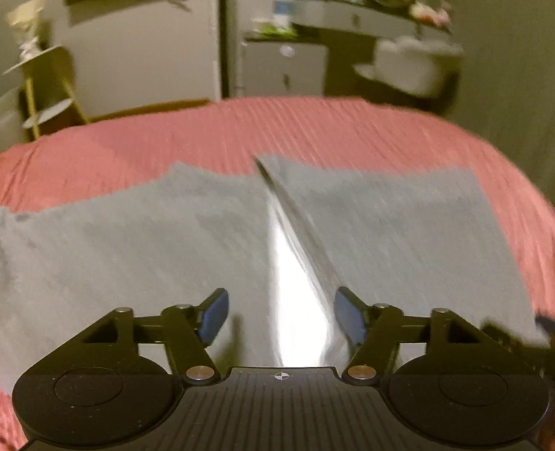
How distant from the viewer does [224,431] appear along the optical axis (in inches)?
1.66

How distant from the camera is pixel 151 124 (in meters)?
0.427

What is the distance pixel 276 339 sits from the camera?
180 mm

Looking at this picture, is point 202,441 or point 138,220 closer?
point 202,441

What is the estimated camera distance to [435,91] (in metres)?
1.157

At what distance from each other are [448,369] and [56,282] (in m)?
0.295

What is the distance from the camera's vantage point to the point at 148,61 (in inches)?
55.73

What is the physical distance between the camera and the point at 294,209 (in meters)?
0.249

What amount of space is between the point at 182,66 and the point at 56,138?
1.406 metres

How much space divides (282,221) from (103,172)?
0.270 m

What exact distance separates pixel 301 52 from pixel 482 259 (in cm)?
130.1

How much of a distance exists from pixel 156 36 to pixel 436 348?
1948mm

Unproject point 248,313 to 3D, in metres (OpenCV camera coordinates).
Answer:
(-0.021, 0.064, 0.193)

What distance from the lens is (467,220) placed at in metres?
0.257

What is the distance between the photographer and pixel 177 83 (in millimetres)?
1573

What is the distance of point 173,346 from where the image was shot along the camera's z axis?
0.072 meters

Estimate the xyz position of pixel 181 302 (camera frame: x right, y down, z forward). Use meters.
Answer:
(-0.075, 0.060, 0.197)

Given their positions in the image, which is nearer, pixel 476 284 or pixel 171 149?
pixel 476 284

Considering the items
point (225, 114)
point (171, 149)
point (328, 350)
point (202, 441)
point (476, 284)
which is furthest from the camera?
point (225, 114)

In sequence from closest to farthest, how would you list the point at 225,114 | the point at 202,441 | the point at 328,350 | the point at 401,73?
the point at 202,441 < the point at 328,350 < the point at 225,114 < the point at 401,73

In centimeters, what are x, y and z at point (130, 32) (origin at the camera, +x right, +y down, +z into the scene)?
(-95.0, -125.1, 123.7)

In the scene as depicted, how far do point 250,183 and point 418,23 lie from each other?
1.574 meters

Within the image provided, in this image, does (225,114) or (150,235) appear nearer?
(150,235)
